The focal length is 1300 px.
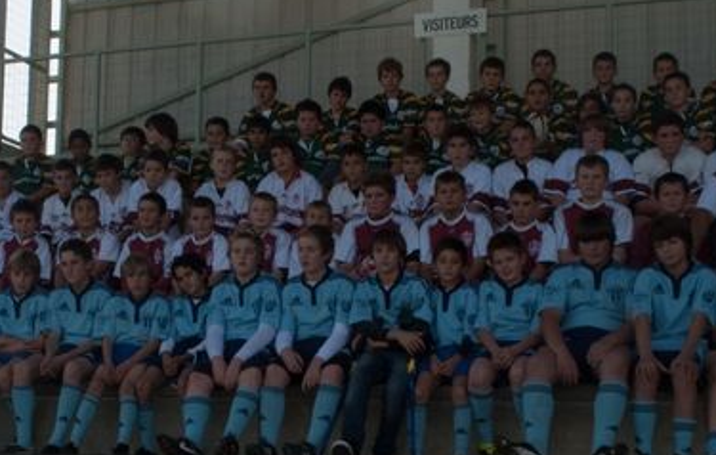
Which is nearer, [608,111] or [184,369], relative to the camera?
[184,369]

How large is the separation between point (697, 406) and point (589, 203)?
5.95 feet

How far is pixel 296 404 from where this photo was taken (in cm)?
740

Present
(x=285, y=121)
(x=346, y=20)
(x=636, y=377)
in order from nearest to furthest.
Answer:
(x=636, y=377) → (x=285, y=121) → (x=346, y=20)

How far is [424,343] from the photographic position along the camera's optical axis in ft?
23.1

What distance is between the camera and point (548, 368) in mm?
6579

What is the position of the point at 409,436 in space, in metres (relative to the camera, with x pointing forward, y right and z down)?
(7.00, 0.28, 1.13)

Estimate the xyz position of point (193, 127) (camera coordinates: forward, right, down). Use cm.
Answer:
(1460, -185, -113)

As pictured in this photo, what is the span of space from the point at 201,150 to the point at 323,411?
5.64m

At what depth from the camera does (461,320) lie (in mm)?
7275

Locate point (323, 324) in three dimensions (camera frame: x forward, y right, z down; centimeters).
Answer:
(758, -20, 56)

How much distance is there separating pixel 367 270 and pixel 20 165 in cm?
465

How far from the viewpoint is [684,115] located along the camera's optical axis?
990cm

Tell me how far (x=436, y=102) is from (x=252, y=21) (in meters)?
5.32

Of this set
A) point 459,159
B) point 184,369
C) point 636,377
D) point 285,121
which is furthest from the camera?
point 285,121

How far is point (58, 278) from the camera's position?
8.78 metres

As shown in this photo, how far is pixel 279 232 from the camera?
28.4ft

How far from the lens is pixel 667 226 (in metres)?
7.03

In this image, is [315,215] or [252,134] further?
[252,134]

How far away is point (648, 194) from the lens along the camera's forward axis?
28.3 ft

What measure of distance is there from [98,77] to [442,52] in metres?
3.65

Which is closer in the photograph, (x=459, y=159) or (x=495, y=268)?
(x=495, y=268)

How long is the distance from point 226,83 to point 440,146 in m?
5.18
